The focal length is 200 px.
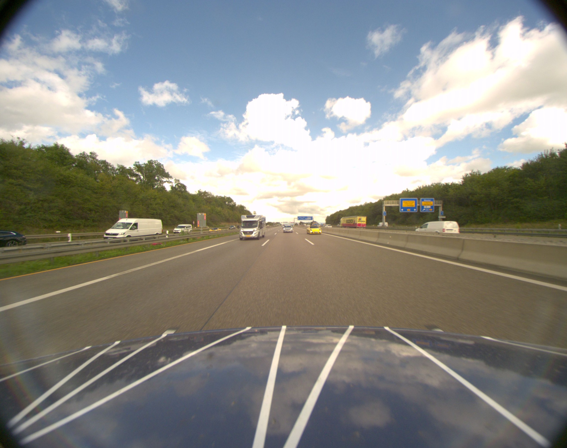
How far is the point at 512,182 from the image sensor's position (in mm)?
47171

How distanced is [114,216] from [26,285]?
3070 centimetres

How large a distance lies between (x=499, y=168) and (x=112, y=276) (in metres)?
73.1

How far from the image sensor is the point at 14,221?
19363 millimetres

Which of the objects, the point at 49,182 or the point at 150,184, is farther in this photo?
the point at 150,184

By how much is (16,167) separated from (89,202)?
25.8ft

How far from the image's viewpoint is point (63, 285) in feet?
20.0

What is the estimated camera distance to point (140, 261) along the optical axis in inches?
394

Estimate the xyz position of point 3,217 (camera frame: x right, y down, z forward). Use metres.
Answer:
(-25.81, -0.81, 18.30)

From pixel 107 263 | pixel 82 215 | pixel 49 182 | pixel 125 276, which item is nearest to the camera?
pixel 125 276

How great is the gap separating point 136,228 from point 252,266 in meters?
19.2

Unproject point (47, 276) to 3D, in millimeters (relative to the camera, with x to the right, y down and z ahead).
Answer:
(-8768, 1856, 7366)

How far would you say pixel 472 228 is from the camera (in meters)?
17.3

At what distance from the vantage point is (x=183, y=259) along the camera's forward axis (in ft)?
33.1

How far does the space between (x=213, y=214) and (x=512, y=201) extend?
84.4m

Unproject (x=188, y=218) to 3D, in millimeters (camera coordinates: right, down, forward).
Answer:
(-26360, -2146, 54622)

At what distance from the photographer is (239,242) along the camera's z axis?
19640mm

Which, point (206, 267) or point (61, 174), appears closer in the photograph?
point (206, 267)

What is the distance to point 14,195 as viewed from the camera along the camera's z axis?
20.2m

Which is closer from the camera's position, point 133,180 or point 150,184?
point 133,180

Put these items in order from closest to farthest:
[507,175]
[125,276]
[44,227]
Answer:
[125,276]
[44,227]
[507,175]

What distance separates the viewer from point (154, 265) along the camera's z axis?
29.0 ft

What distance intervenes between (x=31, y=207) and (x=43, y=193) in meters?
2.60
